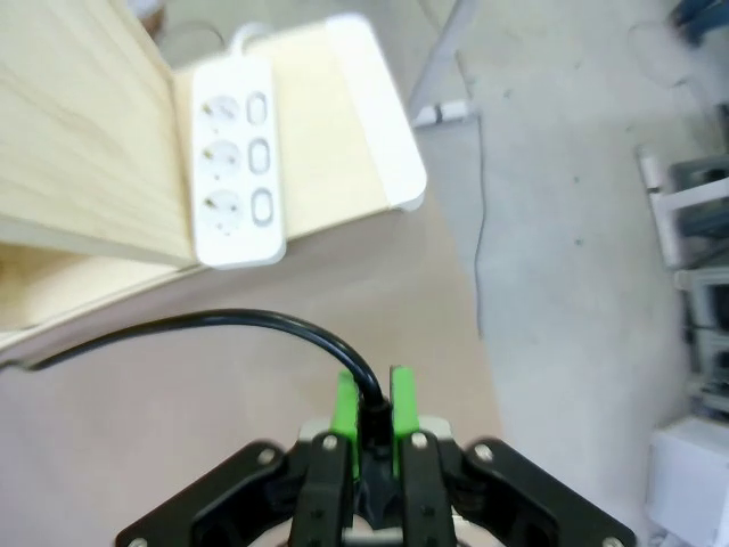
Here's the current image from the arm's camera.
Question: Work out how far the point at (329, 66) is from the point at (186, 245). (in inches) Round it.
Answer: about 8 in

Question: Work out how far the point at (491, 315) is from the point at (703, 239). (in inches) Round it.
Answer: about 46 in

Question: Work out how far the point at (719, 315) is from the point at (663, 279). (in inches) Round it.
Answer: about 12 in

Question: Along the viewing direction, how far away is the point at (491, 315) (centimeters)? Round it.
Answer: about 133 cm

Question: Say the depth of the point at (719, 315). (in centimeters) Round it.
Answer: about 121 cm

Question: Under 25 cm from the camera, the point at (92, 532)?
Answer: no

